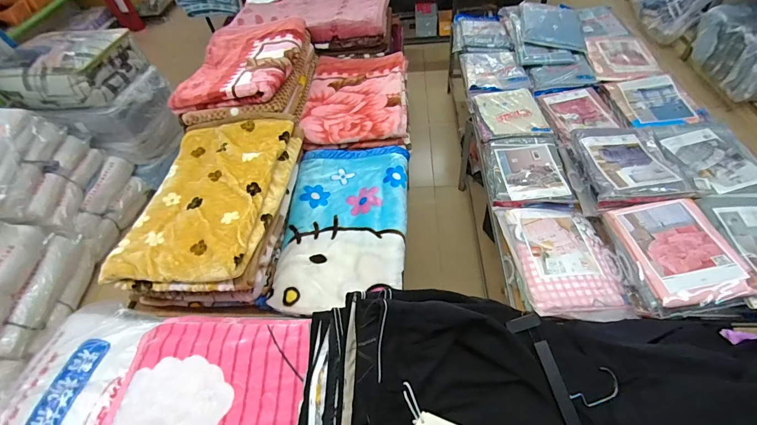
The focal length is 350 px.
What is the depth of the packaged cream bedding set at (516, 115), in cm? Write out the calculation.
Endpoints: (471, 96), (552, 133)
Physical span ≈ 38.7 cm
Span in pixels = √((552 − 471)² + (133 − 96)²) = 89 px
Distance = focal length × physical span ÷ span in pixels = 350 × 38.7 ÷ 89 = 152.2 cm
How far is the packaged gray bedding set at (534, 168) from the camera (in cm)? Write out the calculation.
Endpoints: (481, 146), (577, 202)
Physical span ≈ 41.6 cm
Span in pixels = √((577 − 481)² + (202 − 146)²) = 111 px
Distance = focal length × physical span ÷ span in pixels = 350 × 41.6 ÷ 111 = 131.2 cm
